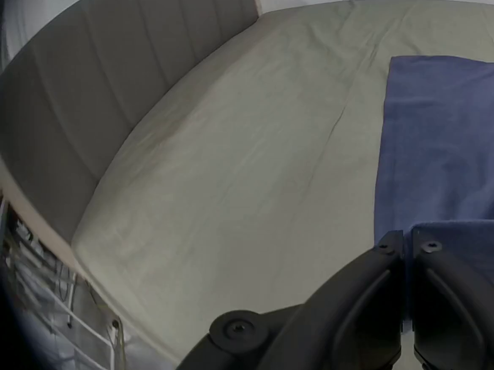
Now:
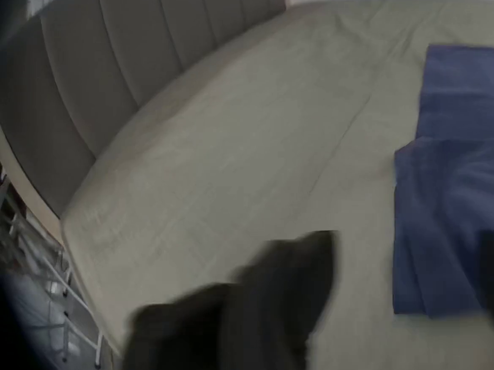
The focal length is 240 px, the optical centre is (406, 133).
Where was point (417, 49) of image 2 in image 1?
[382, 62]
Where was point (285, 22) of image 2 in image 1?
[261, 34]
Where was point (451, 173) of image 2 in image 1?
[406, 166]
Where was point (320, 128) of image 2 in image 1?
[307, 137]
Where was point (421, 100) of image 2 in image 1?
[385, 110]
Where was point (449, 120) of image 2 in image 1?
[406, 125]
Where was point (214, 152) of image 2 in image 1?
[221, 162]
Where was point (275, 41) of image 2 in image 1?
[255, 55]
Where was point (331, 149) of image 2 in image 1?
[318, 154]
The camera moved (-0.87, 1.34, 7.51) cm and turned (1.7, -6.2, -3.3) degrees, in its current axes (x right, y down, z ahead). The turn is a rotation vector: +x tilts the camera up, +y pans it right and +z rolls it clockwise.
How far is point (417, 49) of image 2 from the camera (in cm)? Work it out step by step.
Match in image 1: (382, 62)
Lens distortion: small
Without the rotation = (382, 62) rotated by (-1.7, 6.2, 3.3) degrees = (412, 69)
Disparity in y = 69 − 49 = 20 px
Pixels from centre = 69 − 133 = -64 px
Depth = (focal length × move down − pixels from centre × move ahead) / disparity = (240 × 1.34 − (-64) × 7.51) / 20 = (321.6 − (-480.64)) / 20 = 802.24 / 20 = 40.1 cm
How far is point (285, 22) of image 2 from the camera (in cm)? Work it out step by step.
Match in image 1: (261, 34)
Lens distortion: too large to triangulate
Depth ≈ 64.6 cm
